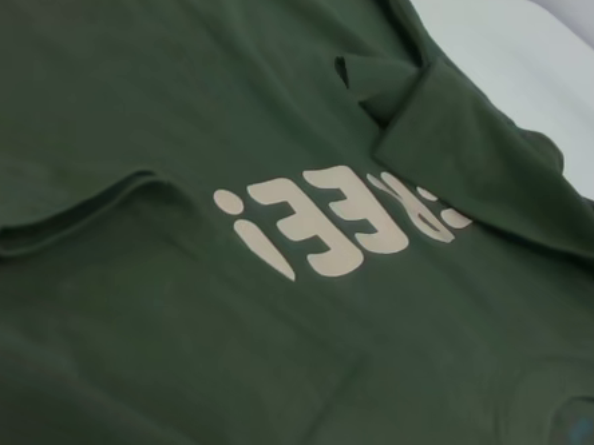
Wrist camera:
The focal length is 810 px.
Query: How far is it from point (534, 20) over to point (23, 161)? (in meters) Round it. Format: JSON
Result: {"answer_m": 0.67}
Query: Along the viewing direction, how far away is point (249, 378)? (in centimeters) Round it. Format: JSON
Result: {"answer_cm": 26}
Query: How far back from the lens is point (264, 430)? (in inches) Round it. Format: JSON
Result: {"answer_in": 10}
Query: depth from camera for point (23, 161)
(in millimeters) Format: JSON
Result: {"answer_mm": 279}
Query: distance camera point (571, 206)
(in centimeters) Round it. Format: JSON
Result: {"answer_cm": 45}
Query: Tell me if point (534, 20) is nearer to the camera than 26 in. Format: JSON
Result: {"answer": false}
